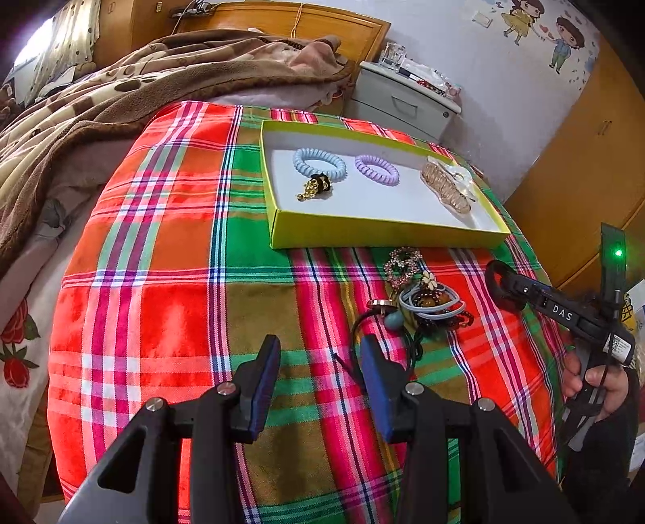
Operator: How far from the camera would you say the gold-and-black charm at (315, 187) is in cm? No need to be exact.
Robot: 20 cm.
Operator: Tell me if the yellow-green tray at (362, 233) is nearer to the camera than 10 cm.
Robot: No.
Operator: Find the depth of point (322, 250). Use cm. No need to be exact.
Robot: 18 cm.
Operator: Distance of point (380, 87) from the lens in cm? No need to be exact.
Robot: 69 cm.
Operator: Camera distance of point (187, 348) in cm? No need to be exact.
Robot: 12 cm.
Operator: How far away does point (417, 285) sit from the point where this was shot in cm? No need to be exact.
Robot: 18 cm.
